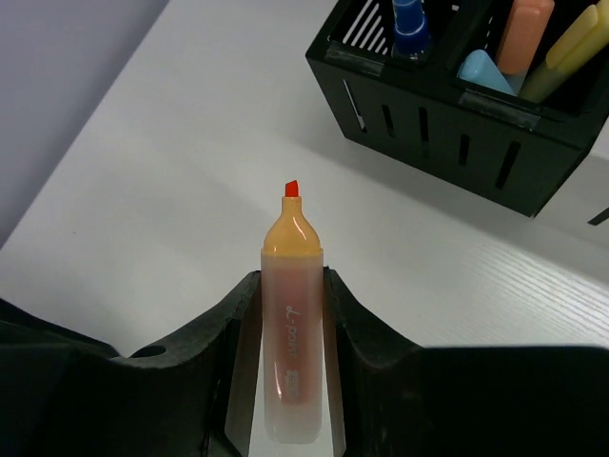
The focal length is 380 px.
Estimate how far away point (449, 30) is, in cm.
23.9
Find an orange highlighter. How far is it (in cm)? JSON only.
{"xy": [292, 362], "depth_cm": 14.3}
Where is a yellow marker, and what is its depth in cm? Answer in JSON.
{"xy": [571, 43], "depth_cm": 22.4}
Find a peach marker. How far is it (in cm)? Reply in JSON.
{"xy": [522, 32], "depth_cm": 23.5}
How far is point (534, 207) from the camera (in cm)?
28.8
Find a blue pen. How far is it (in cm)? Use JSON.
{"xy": [409, 23], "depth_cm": 24.0}
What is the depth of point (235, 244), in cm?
39.7
